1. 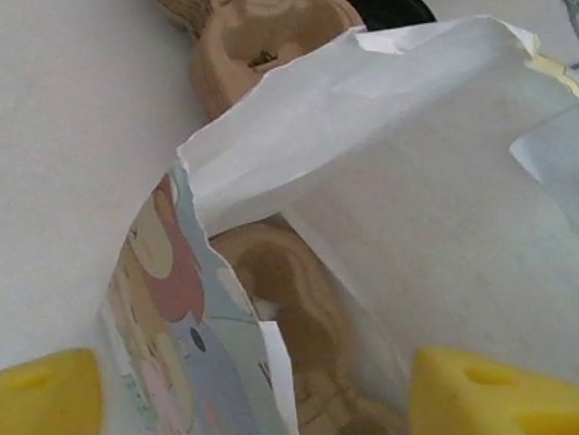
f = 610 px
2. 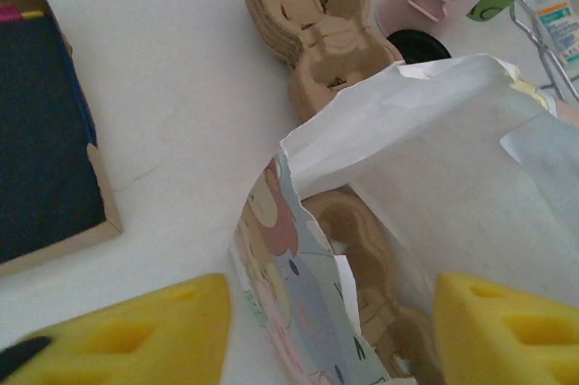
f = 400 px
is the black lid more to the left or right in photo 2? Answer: right
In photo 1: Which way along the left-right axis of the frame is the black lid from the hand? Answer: right
